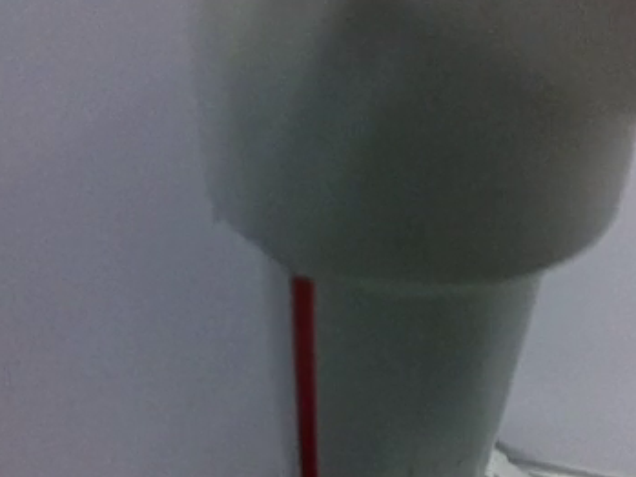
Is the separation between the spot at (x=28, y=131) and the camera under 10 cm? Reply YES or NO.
NO
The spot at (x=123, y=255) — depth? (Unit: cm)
It's about 31.2 cm away.
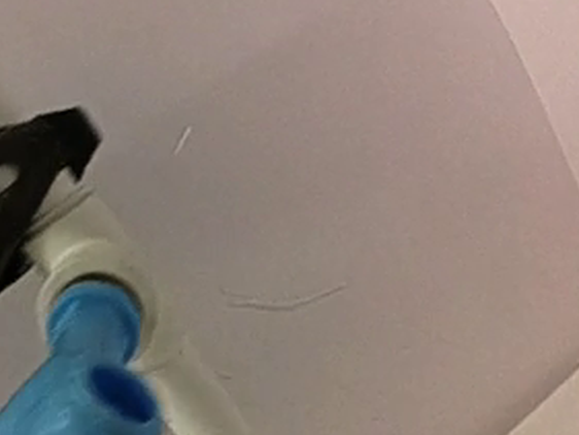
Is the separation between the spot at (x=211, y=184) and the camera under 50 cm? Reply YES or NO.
NO
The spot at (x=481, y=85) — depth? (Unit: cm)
It's about 73.7 cm away.
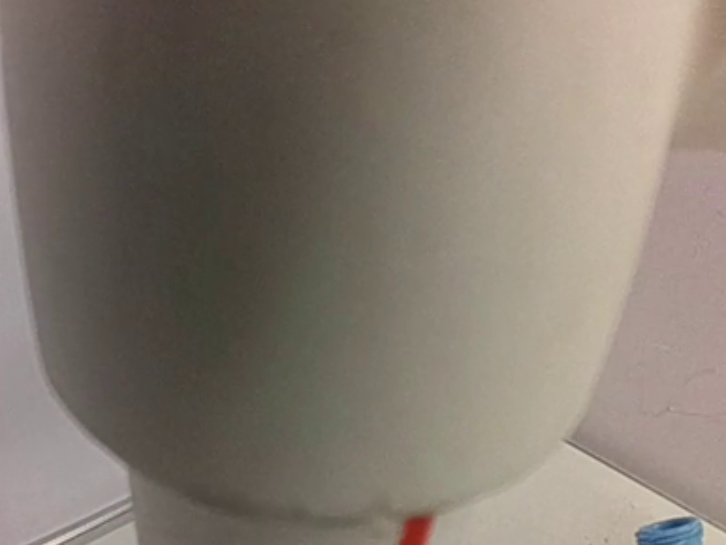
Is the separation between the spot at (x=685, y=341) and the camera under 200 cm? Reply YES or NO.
YES
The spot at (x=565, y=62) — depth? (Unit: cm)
It's about 3.9 cm away.
